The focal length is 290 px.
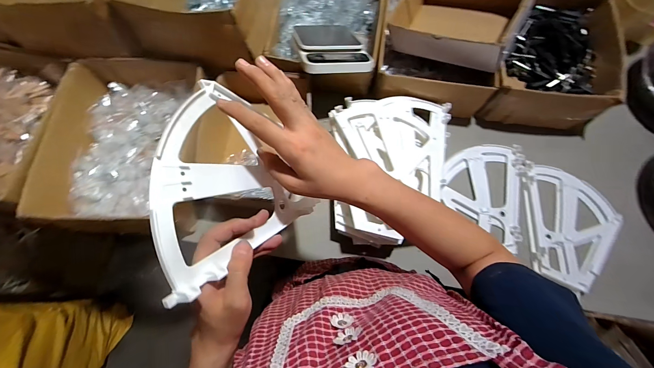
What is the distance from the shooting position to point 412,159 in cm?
57.8

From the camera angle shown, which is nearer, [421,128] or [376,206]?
[376,206]

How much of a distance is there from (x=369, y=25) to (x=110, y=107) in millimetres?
666

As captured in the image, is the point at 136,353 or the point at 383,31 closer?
the point at 383,31

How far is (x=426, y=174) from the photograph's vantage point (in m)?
0.57

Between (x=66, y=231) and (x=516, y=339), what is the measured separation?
4.922 ft

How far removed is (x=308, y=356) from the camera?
0.894 feet

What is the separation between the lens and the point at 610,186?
75.4 centimetres

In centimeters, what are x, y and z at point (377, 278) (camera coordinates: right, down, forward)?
(7.4, 13.8, 41.8)

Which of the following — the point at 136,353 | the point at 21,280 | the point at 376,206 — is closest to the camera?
the point at 376,206

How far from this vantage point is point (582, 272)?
0.60 metres

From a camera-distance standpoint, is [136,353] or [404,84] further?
[136,353]

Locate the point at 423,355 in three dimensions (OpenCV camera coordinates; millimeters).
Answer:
(80, 143, 239)

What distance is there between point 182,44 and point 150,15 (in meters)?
0.07

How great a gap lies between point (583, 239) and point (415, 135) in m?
0.43

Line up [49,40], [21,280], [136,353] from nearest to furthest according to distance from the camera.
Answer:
[49,40]
[21,280]
[136,353]

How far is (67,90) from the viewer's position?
0.58m

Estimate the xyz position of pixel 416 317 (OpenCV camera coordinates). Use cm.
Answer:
(8.7, 13.0, 27.8)

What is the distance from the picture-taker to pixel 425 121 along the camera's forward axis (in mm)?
640

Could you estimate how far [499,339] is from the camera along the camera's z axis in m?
0.24

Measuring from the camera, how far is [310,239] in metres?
0.63

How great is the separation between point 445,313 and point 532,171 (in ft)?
1.83

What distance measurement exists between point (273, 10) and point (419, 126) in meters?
0.41
